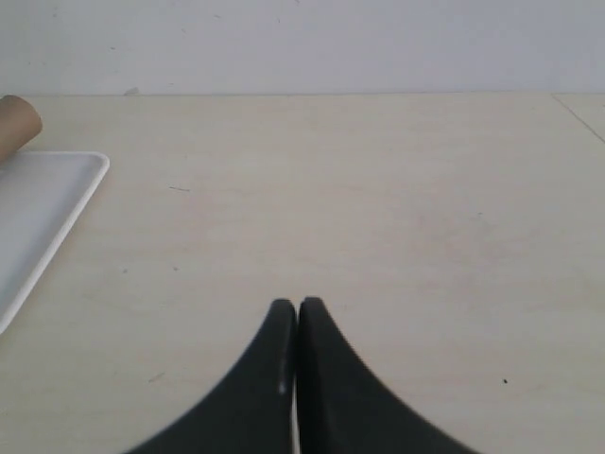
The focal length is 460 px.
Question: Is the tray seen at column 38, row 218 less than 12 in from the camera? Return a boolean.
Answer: false

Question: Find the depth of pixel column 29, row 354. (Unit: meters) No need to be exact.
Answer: 0.31 m

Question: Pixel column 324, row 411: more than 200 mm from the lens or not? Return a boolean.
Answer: false

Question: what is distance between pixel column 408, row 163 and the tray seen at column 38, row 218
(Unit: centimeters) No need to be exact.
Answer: 37 cm

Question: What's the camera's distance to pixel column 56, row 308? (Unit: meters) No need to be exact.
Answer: 0.35 m

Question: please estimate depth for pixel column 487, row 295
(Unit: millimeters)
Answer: 348 mm

